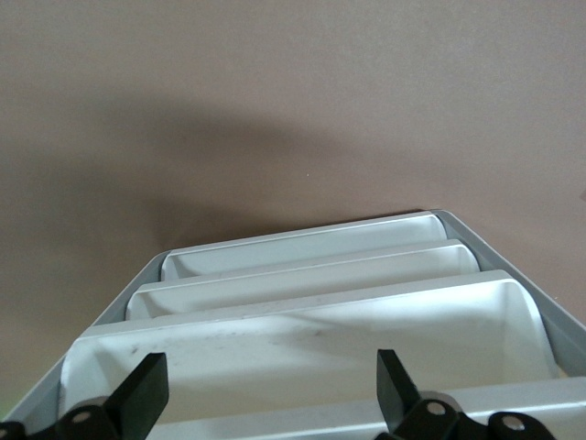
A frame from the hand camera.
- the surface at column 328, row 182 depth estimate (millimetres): 327
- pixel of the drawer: column 302, row 344
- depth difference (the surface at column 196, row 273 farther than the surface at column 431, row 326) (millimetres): 141
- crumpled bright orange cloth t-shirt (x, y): Not found.
